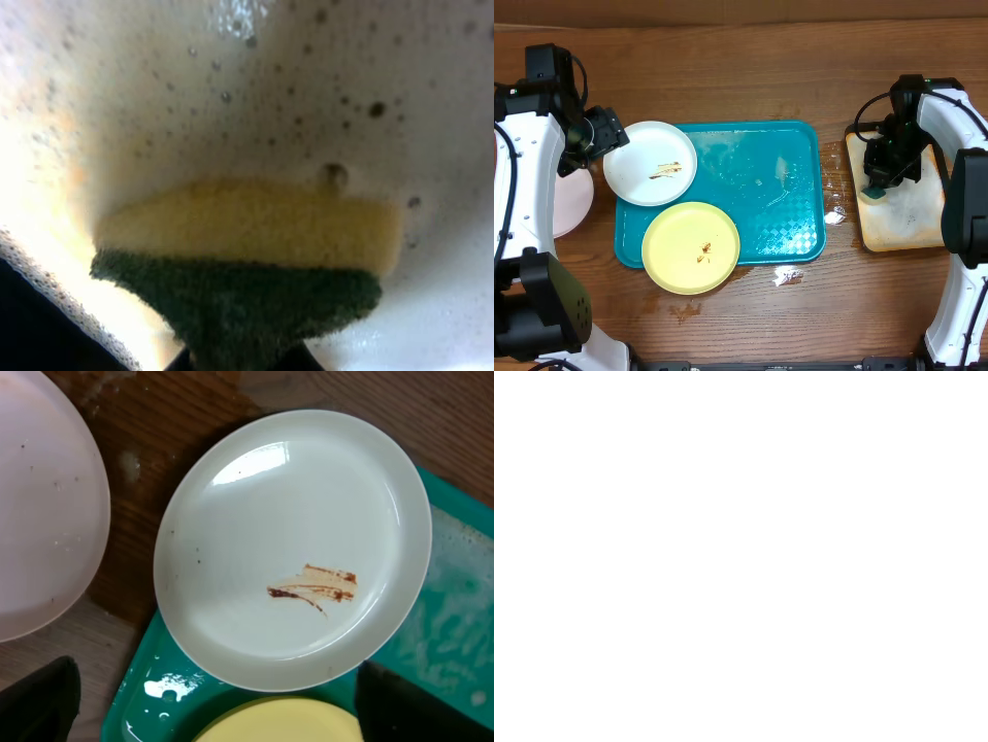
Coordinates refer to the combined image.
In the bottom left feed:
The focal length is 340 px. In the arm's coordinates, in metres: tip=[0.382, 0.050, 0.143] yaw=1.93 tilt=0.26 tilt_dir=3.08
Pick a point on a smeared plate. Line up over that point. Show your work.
Smeared plate: at (293, 549)
Where the gripper would land: (194, 564)
Error right in the image ≈ 0.068 m
Error up in the image ≈ 0.009 m
Image right, in the arm's axes = (cos(yaw), sin(yaw)) = (cos(1.93), sin(1.93)) = (-0.352, 0.936)
Image up, in the arm's axes = (-sin(yaw), cos(yaw)) = (-0.936, -0.352)
Move = error right × image right + error up × image up = 0.068 × (-0.352, 0.936) + 0.009 × (-0.936, -0.352) = (-0.032, 0.060) m
Target = tip + move = (0.382, 0.050) + (-0.032, 0.060) = (0.350, 0.110) m
Distance to move = √((-0.032)² + 0.060²) = 0.068 m
Lined up to begin with (within 0.02 m)? 0.068 ≥ 0.02, so no
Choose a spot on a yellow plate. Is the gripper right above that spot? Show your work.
Yellow plate: at (284, 724)
Where the gripper would land: (194, 564)
Error right in the image ≈ 0.072 m
Error up in the image ≈ -0.136 m
Image right, in the arm's axes = (cos(yaw), sin(yaw)) = (cos(1.93), sin(1.93)) = (-0.352, 0.936)
Image up, in the arm's axes = (-sin(yaw), cos(yaw)) = (-0.936, -0.352)
Move = error right × image right + error up × image up = 0.072 × (-0.352, 0.936) + (-0.136) × (-0.936, -0.352) = (0.102, 0.115) m
Target = tip + move = (0.382, 0.050) + (0.102, 0.115) = (0.484, 0.165) m
Distance to move = √(0.102² + 0.115²) = 0.154 m
Lined up (within 0.02 m)? 0.154 ≥ 0.02, so no
